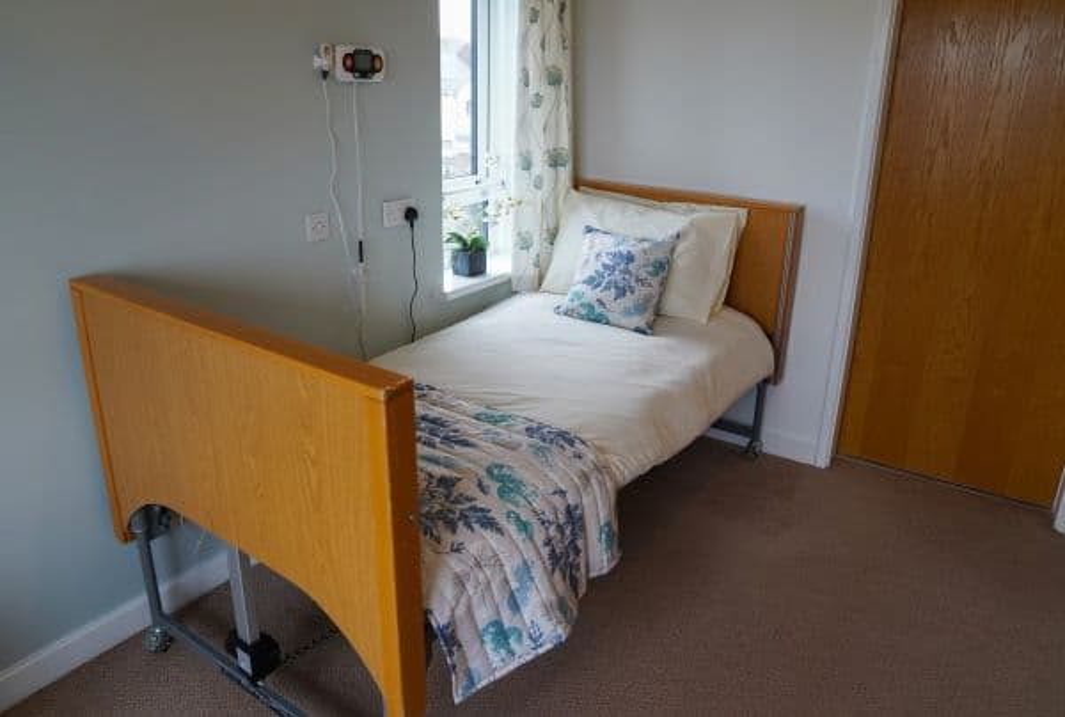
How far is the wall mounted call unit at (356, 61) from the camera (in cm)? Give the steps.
Opposite edges: (333, 64), (385, 64)
True size ≈ 15.1 cm
Size in the image = 385 − 333 = 52 px
Focal length ≈ 820 px
Distance = focal length × true size / size in the image = 820 × 15.1 / 52 = 238.1 cm
